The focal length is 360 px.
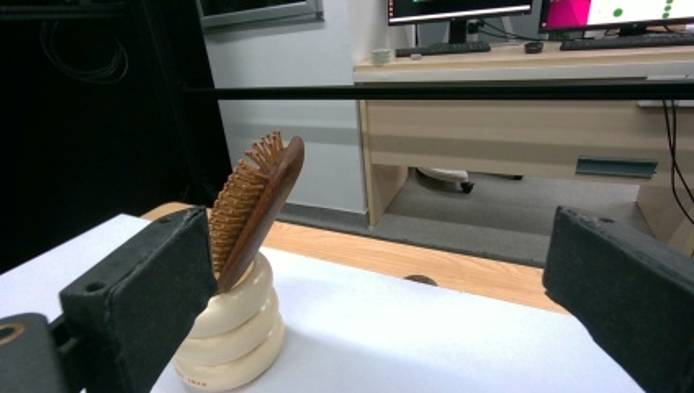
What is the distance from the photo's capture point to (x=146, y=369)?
6.7cm

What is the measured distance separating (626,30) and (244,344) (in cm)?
165.0

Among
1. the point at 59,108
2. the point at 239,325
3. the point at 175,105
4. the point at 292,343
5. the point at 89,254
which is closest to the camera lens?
the point at 239,325

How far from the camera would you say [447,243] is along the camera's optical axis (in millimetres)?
1542

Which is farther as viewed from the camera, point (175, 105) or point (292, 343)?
point (175, 105)

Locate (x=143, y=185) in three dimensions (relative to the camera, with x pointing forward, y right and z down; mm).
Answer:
(1522, -872, -44)

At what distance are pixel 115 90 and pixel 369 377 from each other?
59.84 inches

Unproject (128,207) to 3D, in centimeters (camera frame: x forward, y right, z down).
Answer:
(148.9, -91.5, 4.7)

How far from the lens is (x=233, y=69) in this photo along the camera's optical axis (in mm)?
1601

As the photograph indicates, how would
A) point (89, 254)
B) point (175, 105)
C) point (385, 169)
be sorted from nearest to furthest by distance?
point (89, 254) → point (175, 105) → point (385, 169)

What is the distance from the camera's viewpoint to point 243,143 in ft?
5.821

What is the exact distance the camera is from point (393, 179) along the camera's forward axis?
1.886m

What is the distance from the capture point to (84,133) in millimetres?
1323

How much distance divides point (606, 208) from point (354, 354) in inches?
70.83

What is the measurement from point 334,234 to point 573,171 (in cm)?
107.1

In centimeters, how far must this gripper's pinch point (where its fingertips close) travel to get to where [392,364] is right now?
25.6

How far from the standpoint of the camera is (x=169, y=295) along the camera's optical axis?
0.074 meters

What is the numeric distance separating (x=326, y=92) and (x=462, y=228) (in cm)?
90.0

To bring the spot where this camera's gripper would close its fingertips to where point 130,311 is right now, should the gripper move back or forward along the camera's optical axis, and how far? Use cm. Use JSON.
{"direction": "back", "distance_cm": 5.0}

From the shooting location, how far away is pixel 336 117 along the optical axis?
1.509m

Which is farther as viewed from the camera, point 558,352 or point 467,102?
point 467,102

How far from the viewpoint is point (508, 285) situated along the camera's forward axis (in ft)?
1.394

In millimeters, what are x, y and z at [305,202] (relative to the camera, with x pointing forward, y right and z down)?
(1789, -204, 31)

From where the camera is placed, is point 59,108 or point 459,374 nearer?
point 459,374

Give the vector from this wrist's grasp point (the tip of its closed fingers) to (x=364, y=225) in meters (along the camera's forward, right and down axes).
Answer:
(1.605, 0.079, 0.134)

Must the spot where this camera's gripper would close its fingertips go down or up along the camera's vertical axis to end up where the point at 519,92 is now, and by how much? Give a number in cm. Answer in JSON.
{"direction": "up", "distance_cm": 27.4}

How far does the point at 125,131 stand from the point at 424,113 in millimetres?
1199
